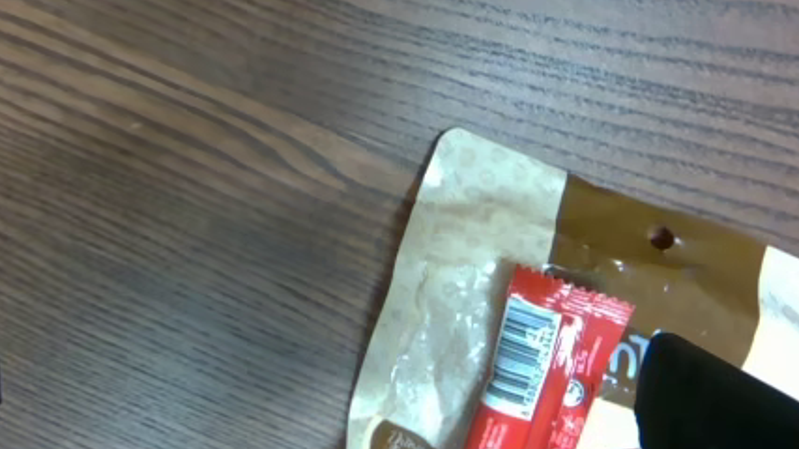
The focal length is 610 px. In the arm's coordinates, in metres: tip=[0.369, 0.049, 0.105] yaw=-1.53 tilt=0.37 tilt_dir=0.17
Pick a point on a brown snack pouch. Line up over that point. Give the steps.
Brown snack pouch: at (504, 216)
Where the gripper would land: (322, 222)
Offset right in the image ≈ 0.058 m
Offset up in the image ≈ 0.006 m
Image right, in the arm's axes = (cos(yaw), sin(yaw)) = (cos(-1.53), sin(-1.53)) = (0.041, -0.999)
Image up, in the arm's axes = (-sin(yaw), cos(yaw)) = (0.999, 0.041)
Move = offset right · image right + offset up · image up = 0.058 · (0.041, -0.999) + 0.006 · (0.999, 0.041) = (0.008, -0.058) m
Target = tip + move = (0.369, 0.049) + (0.008, -0.058) = (0.377, -0.009) m
Length of the move = √(0.008² + (-0.058)²) = 0.059 m
Already lined up (within 0.02 m)? 0.059 ≥ 0.02, so no
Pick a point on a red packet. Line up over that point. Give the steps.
Red packet: at (562, 320)
Where the gripper would land: (322, 222)
Offset right in the image ≈ 0.070 m
Offset up in the image ≈ -0.020 m
Image right, in the arm's axes = (cos(yaw), sin(yaw)) = (cos(-1.53), sin(-1.53)) = (0.041, -0.999)
Image up, in the arm's axes = (-sin(yaw), cos(yaw)) = (0.999, 0.041)
Move = offset right · image right + offset up · image up = 0.070 · (0.041, -0.999) + (-0.020) · (0.999, 0.041) = (-0.017, -0.071) m
Target = tip + move = (0.369, 0.049) + (-0.017, -0.071) = (0.352, -0.022) m
Length of the move = √((-0.017)² + (-0.071)²) = 0.073 m
Already lined up (within 0.02 m)? 0.073 ≥ 0.02, so no
